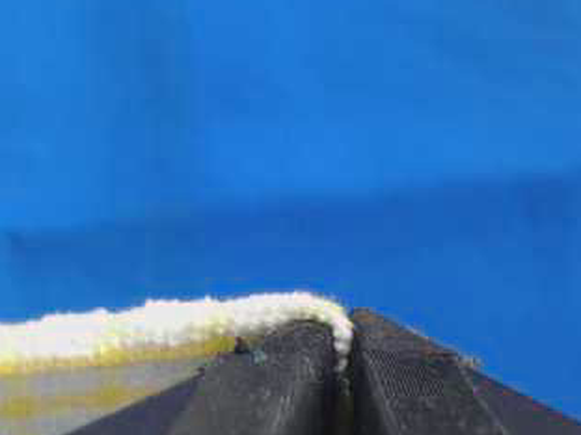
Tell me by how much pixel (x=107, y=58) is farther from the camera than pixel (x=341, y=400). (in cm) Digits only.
19.5
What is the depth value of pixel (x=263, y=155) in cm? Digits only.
33.9
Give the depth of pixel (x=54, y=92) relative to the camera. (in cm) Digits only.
34.4
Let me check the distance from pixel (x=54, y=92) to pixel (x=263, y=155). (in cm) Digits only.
6.2
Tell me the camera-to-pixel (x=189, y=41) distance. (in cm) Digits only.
35.3
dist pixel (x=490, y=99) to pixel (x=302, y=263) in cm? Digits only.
7.5
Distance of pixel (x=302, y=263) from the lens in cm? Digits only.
32.7
